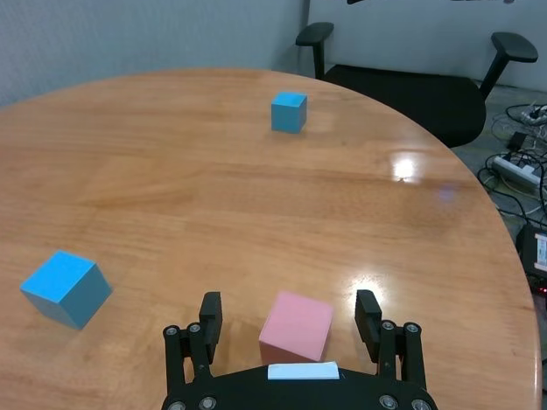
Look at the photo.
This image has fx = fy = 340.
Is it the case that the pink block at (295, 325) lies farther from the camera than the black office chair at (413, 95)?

No.

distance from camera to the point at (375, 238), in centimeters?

24.8 centimeters.

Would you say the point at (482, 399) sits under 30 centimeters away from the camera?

Yes.

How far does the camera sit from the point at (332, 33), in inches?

49.9 inches.

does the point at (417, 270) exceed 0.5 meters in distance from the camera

No.

